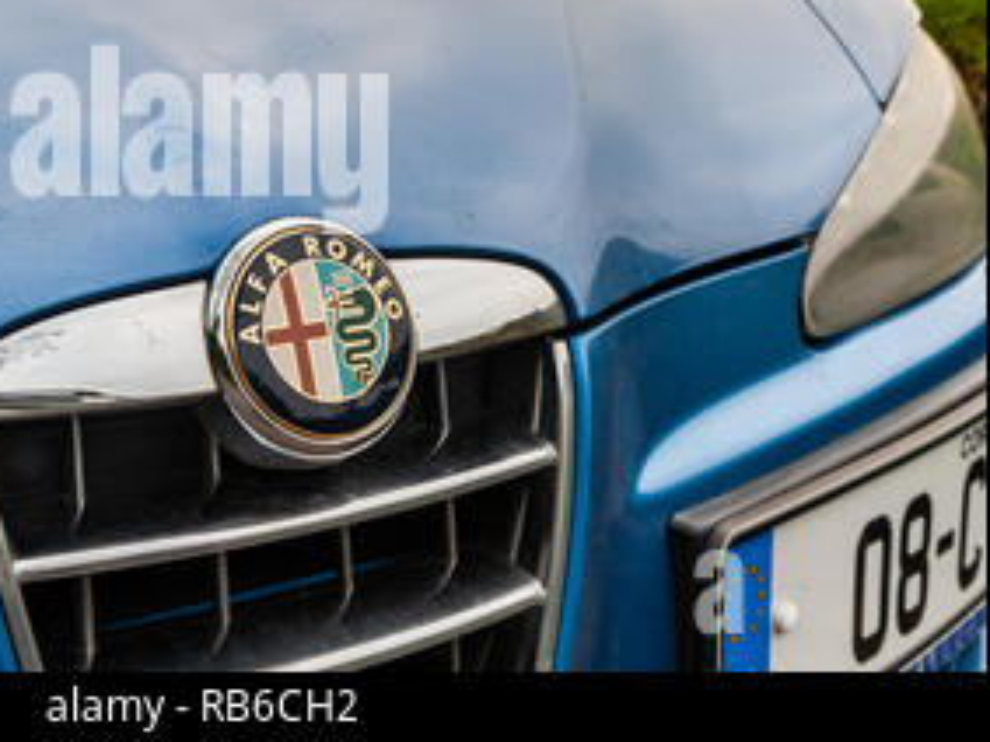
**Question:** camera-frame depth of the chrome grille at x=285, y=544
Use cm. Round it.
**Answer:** 92

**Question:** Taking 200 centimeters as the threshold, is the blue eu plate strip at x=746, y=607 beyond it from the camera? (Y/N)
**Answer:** N

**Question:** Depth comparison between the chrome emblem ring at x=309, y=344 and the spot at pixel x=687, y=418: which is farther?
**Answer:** spot at pixel x=687, y=418

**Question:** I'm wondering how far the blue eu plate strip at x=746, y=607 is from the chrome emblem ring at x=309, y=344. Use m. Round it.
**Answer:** 0.27

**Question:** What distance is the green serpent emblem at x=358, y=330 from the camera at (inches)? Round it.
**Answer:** 35

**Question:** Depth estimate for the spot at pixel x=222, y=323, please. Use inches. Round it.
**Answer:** 34

